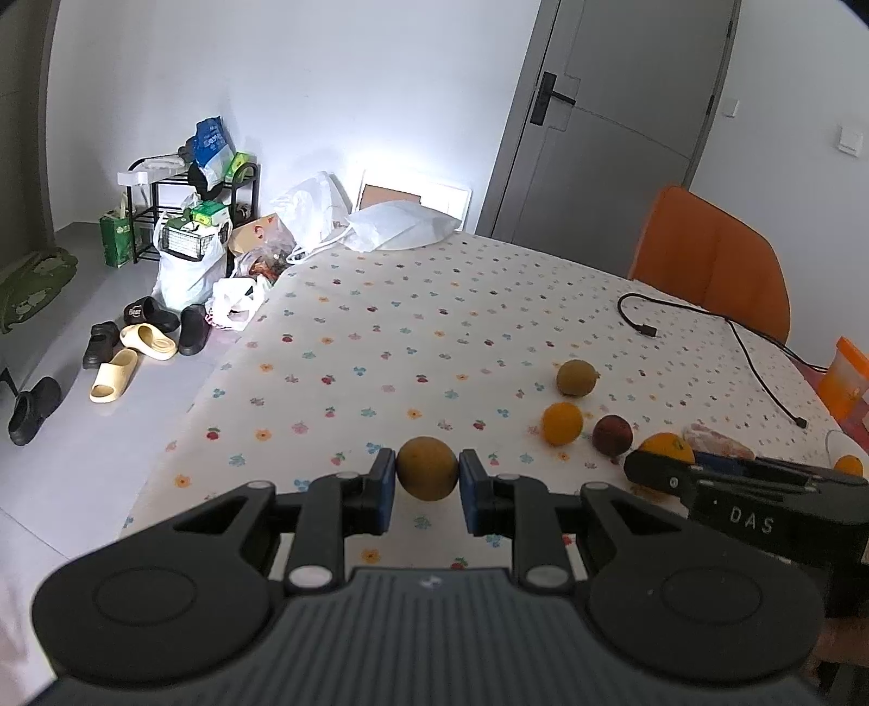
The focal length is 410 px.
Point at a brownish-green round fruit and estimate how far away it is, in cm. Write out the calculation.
Location: (426, 468)
Opposite edges: (427, 436), (427, 502)
Size in pixels = 502 − 436 = 66 px
Actual size ≈ 2.3 cm
Depth = focal length × actual size ÷ size in pixels = 410 × 2.3 ÷ 66 = 14.3 cm
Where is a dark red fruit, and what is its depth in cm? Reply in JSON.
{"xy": [613, 434], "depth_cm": 22.6}
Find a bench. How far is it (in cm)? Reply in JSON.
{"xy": [413, 326], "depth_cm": 29.6}
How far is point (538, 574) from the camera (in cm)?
6.0
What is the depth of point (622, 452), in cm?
22.7
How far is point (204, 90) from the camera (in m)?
1.293
